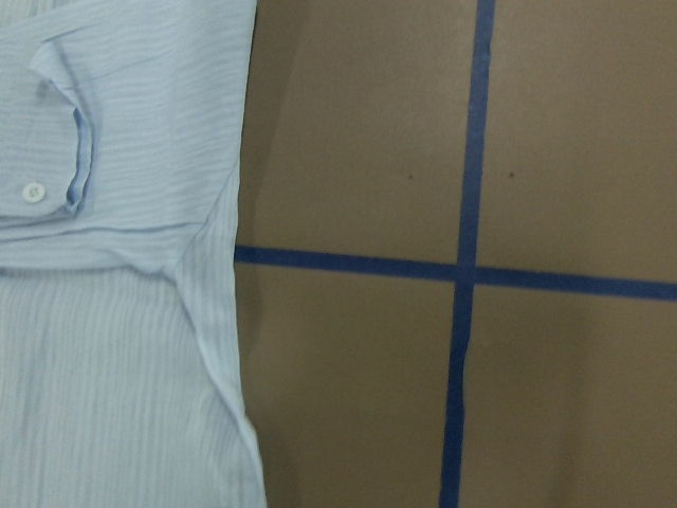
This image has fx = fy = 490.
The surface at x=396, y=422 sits 255 mm from the camera.
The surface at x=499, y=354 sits 255 mm from the camera.
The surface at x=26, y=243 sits 280 mm from the camera.
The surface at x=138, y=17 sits 293 mm from the camera.
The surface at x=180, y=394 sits 264 mm from the camera.
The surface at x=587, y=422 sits 248 mm from the camera.
